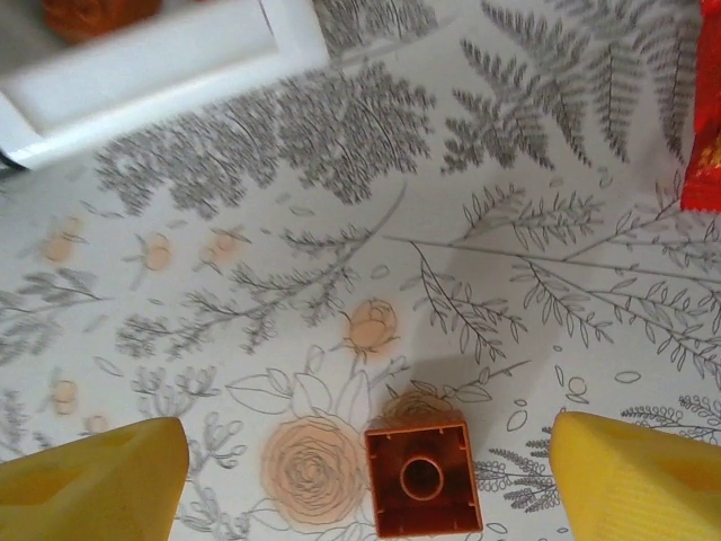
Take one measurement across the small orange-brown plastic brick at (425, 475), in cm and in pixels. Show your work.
Physical size ≈ 3.2 cm
Edges: (372, 482), (472, 470)
Apparent size = √((472 - 372)² + (482 - 470)²) = 101 px
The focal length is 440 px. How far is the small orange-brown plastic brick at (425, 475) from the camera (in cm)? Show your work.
Depth = focal length × physical size / apparent size = 440 × 3.2 / 101 = 13.9 cm
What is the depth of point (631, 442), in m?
0.075
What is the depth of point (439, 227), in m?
0.163
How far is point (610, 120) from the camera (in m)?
0.159
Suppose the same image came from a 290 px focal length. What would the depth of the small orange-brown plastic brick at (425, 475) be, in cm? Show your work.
Depth = focal length × physical size / apparent size = 290 × 3.2 / 101 = 9.2 cm
